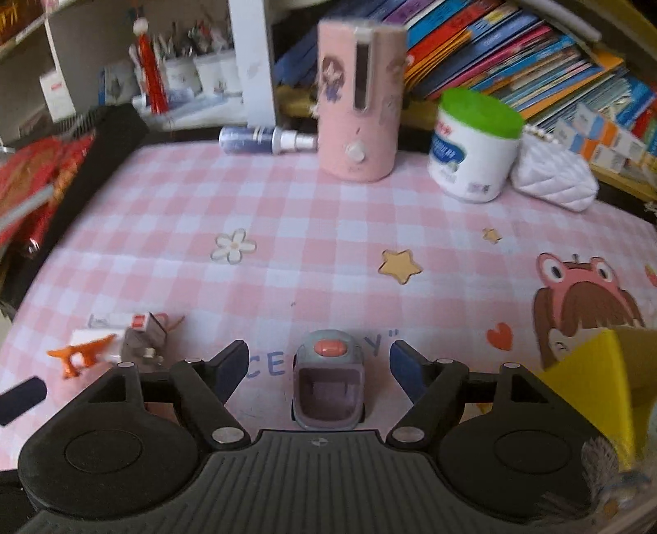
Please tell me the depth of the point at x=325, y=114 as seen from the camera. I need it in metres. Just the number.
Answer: 0.270
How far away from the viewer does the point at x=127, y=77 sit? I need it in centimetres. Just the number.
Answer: 45.7
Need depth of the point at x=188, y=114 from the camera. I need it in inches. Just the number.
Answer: 17.6
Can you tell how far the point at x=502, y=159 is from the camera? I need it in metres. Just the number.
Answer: 0.246
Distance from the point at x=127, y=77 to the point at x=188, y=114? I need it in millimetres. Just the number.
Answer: 228
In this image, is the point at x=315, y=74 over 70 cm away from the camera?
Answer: nope
